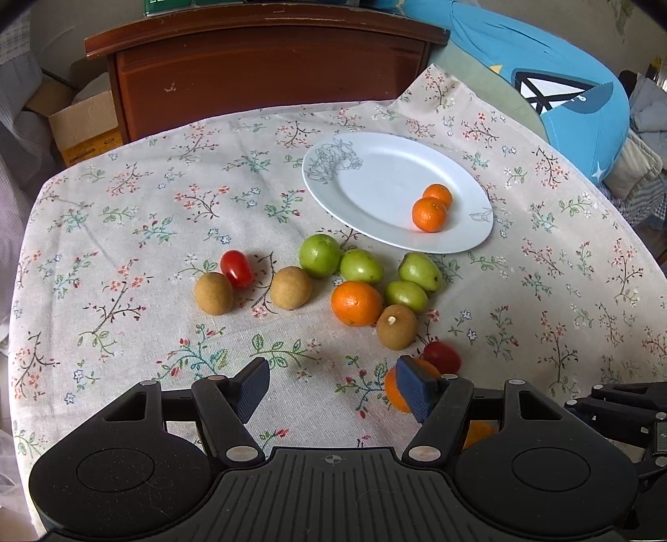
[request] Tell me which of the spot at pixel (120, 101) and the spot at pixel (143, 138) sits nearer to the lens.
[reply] spot at pixel (120, 101)
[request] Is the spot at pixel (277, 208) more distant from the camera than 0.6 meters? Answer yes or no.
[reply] No.
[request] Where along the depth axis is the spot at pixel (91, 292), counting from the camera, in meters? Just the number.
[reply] 0.191
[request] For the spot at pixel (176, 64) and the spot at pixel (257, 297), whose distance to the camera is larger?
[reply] spot at pixel (176, 64)
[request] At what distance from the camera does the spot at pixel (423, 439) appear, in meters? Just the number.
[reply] 0.066
